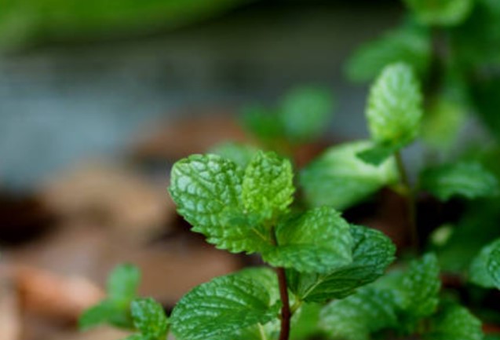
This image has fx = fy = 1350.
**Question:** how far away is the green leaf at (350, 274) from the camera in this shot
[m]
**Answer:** 0.368 m

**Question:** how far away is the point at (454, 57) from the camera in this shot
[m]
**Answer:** 0.551 m

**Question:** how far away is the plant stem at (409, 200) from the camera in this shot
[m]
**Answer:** 0.466 m

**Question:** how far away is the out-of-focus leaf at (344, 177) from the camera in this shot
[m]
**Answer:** 0.462 m

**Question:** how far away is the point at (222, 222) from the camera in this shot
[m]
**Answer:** 0.365 m

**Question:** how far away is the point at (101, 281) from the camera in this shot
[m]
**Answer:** 0.572 m

